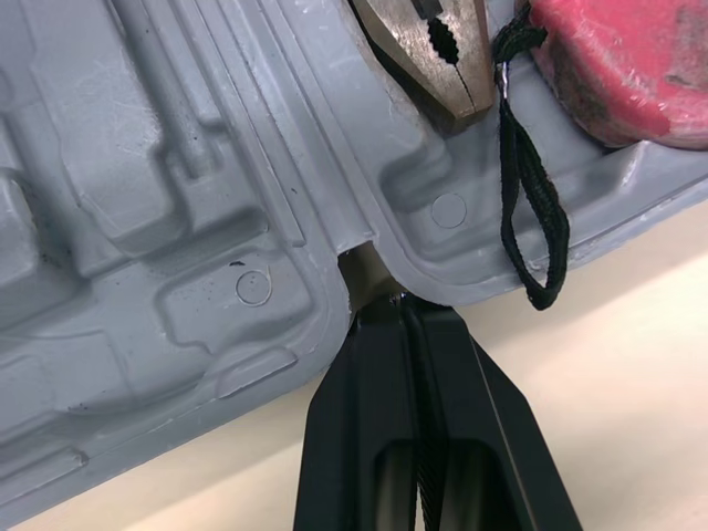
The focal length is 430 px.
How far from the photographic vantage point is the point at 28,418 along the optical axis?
0.301 ft

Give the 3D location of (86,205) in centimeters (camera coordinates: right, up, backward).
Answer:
(-5.4, 1.2, -8.5)

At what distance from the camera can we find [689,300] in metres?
0.11

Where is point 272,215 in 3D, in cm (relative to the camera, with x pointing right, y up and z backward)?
(-1.7, 1.1, -8.8)

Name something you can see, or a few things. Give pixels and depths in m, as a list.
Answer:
- red tape measure (631,66): 0.080 m

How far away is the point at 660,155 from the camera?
0.267ft

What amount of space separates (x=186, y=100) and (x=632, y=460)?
0.433 feet

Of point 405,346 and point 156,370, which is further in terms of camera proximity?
point 156,370

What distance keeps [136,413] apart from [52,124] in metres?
0.06

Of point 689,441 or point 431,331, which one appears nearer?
point 431,331

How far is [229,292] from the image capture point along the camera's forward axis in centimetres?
9.3

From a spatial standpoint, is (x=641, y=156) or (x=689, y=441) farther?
(x=689, y=441)

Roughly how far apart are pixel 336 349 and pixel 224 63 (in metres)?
0.06

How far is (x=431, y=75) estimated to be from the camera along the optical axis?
0.286 ft

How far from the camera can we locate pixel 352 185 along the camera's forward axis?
0.278 feet

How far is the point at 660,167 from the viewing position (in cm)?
8.2

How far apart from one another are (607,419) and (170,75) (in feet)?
0.42

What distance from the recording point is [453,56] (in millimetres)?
86
